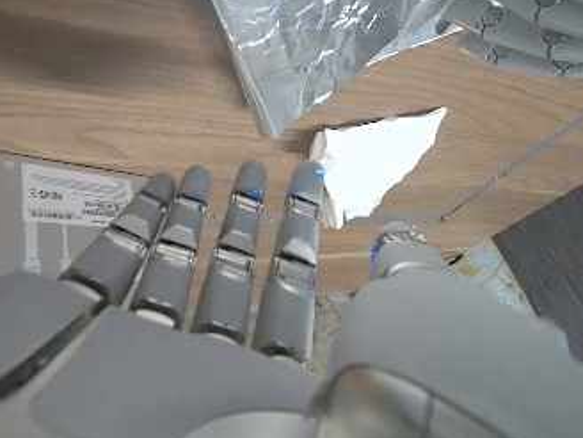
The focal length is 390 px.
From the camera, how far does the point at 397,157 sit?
37.0 centimetres

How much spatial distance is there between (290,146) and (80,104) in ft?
0.519

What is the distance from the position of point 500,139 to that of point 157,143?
13.49 inches

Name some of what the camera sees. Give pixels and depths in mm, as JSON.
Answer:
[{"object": "flat tag", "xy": [52, 203], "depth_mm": 234}]

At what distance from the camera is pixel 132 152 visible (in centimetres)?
26.8

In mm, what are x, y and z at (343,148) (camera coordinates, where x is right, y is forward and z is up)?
(41, 330, 52)

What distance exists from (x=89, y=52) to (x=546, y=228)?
6.153 feet

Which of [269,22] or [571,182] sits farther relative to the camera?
[571,182]

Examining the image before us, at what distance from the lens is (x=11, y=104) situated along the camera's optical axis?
207 mm

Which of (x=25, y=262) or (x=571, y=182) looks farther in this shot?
(x=571, y=182)

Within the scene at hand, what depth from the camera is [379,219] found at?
0.512 meters

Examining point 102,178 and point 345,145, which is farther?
point 345,145

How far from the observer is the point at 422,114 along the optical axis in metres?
0.342

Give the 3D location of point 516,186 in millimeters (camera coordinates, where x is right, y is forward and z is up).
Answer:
(292, 560, 38)

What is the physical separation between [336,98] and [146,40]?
140 millimetres

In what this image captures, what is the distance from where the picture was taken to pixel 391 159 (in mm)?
369

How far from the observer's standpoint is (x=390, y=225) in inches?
20.85

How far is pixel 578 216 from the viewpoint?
5.399 ft
